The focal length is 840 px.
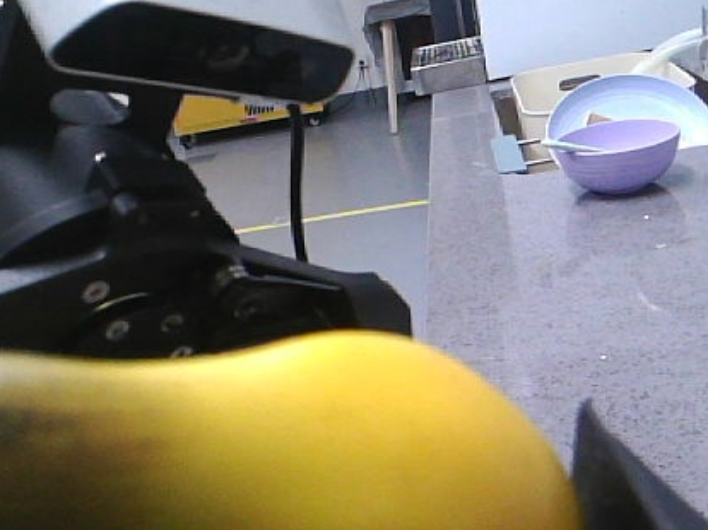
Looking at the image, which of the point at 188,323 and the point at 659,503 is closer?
the point at 659,503

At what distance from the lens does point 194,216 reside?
0.188 m

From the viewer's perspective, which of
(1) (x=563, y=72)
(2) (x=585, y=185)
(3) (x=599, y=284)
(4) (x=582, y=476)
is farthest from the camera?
(1) (x=563, y=72)

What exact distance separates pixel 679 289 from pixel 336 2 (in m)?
0.499

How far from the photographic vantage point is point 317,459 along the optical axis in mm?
71

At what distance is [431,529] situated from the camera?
7.2 cm

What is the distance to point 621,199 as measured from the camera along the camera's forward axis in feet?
2.703

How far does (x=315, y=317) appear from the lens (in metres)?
0.219

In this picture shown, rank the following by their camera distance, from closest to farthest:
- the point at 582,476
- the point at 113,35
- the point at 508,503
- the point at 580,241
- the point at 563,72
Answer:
the point at 508,503
the point at 582,476
the point at 113,35
the point at 580,241
the point at 563,72

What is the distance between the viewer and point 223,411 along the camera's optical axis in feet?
0.230

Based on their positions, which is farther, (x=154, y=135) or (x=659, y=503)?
(x=154, y=135)

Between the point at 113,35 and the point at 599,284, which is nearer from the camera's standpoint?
the point at 113,35

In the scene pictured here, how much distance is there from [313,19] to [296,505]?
14.0cm

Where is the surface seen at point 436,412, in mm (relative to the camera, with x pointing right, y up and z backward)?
(8, -14, -78)

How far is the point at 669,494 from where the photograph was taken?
93mm

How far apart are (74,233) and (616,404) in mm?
402

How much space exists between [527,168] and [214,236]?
89.7cm

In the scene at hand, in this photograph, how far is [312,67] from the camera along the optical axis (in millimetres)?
192

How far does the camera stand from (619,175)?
830 millimetres

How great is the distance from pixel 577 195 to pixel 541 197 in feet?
0.124

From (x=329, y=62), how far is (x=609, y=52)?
1.472 metres

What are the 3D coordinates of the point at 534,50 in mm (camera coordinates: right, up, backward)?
(344, 409, -1594)

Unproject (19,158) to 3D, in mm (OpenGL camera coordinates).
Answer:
(-71, 23, -187)
